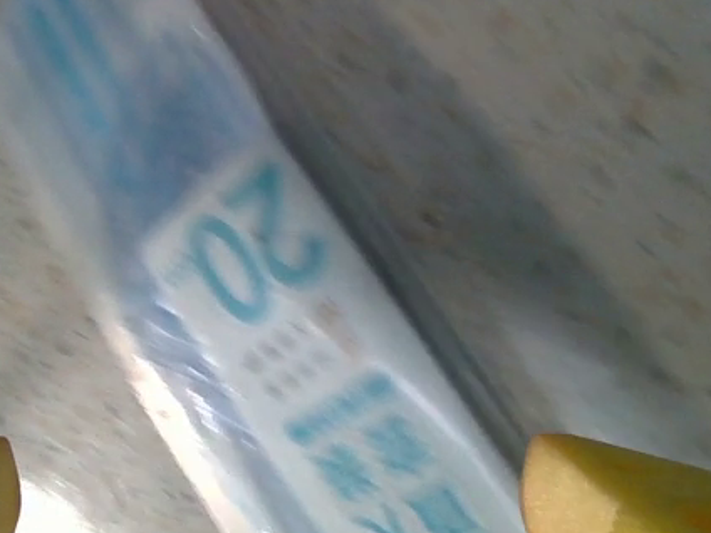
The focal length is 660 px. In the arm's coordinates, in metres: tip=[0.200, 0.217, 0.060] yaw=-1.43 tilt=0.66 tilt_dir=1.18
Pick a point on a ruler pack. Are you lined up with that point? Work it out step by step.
Ruler pack: pixel (240, 304)
Spot straight below the gripper: (389, 376)
Gap right in the picture ≈ -0.037 m
Gap up in the picture ≈ 0.009 m
Picture right, in the arm's axes = (cos(yaw), sin(yaw)) = (cos(-1.43), sin(-1.43)) = (0.140, -0.990)
Picture up, in the arm's axes = (-sin(yaw), cos(yaw)) = (0.990, 0.140)
Move = gap right · picture right + gap up · picture up = -0.037 · (0.140, -0.990) + 0.009 · (0.990, 0.140) = (0.004, 0.038) m
Target = tip + move = (0.200, 0.217) + (0.004, 0.038) = (0.204, 0.255) m
Distance to move = √(0.004² + 0.038²) = 0.038 m
Lined up (within 0.02 m)? 0.038 ≥ 0.02, so no
